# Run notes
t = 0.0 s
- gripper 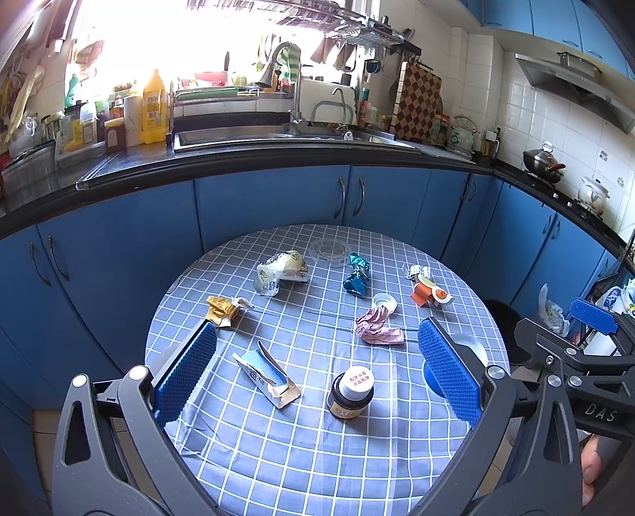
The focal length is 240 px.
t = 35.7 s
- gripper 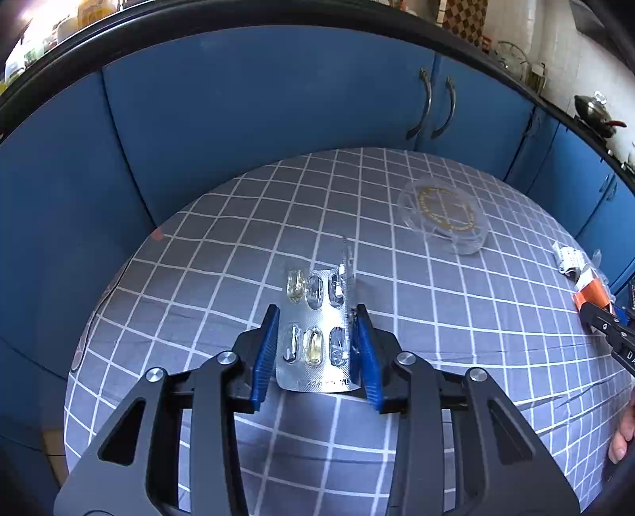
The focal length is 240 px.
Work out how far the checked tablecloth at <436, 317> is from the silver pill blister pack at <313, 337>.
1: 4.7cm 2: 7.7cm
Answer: 2
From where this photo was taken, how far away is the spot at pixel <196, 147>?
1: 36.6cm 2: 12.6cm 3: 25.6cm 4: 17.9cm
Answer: 4
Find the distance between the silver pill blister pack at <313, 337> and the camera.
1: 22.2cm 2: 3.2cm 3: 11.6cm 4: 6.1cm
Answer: 3
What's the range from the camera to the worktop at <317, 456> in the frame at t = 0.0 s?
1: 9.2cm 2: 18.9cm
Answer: 2
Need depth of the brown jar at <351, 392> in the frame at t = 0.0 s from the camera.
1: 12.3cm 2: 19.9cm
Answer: 2
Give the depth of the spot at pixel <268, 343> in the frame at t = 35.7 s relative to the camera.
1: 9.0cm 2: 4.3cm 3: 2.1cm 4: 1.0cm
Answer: 1
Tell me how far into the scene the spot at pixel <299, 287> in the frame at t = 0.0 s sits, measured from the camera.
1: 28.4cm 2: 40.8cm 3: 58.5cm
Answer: 2
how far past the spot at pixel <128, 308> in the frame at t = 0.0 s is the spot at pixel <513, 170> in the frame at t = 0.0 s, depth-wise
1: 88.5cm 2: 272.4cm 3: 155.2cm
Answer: 1
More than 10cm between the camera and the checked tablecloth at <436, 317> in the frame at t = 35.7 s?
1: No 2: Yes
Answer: 2
